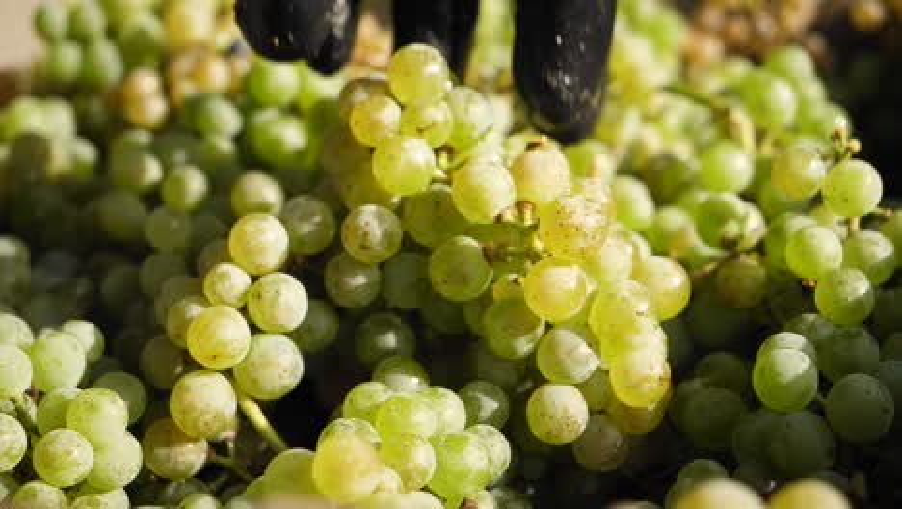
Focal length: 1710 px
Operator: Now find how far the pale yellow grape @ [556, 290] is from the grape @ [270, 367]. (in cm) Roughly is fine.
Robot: 6 centimetres
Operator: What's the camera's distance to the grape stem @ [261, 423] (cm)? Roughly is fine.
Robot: 34 centimetres
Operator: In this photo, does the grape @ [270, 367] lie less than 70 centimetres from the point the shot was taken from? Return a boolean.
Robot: True
